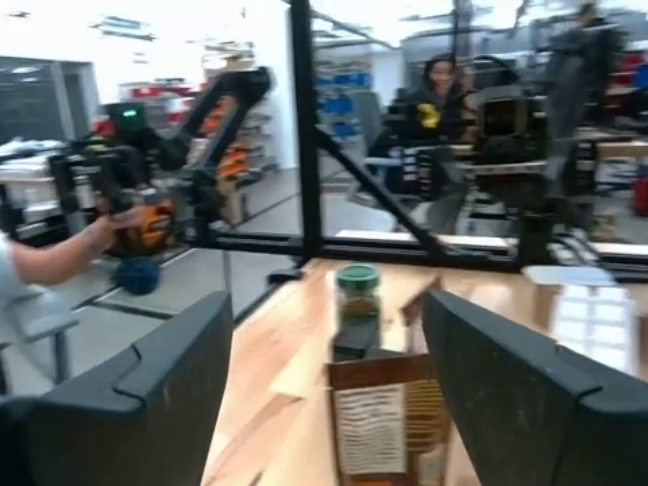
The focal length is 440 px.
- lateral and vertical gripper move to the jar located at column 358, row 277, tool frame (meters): 0.057 to the right, 0.126 down
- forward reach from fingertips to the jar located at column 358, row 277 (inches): 11.5
